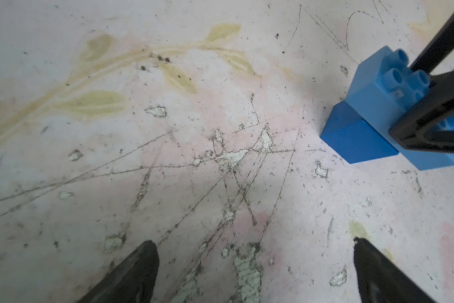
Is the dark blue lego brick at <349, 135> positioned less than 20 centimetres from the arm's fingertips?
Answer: yes
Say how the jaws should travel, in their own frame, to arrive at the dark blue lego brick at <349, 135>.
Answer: 6.0 centimetres right / 2.4 centimetres up / 6.0 centimetres forward
